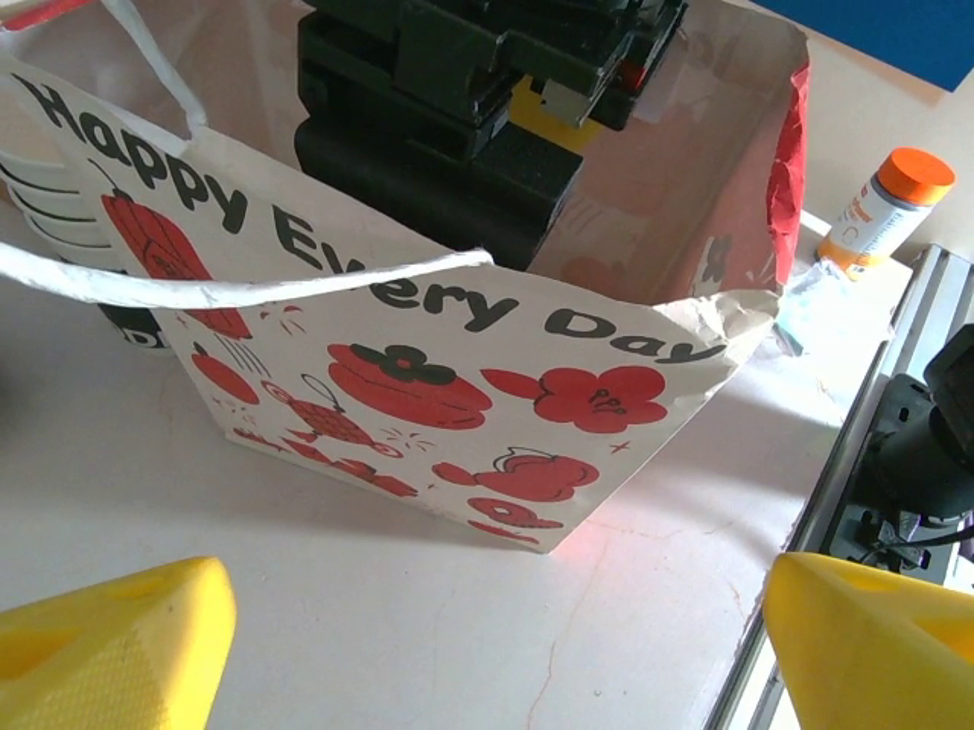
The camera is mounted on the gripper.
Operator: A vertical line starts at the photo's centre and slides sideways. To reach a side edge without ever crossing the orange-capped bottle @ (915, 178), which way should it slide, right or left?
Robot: Left.
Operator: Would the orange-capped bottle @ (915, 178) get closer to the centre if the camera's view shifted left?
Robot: No.
